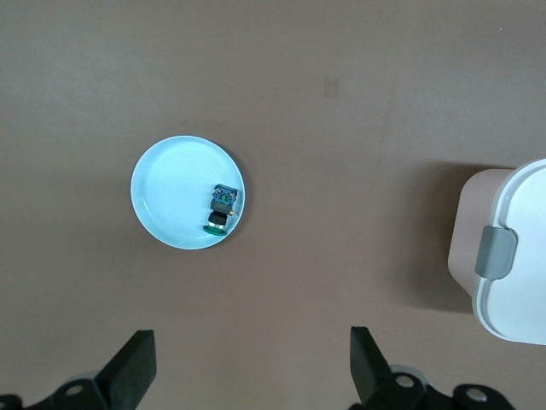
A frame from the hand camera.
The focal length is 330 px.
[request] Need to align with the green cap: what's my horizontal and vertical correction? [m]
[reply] Left by 0.073 meters; up by 0.031 meters.
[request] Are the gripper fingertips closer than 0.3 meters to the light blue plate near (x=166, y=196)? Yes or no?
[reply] No.
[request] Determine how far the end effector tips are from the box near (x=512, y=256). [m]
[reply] About 0.371 meters.
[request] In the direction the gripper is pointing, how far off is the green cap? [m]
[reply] About 0.354 meters.
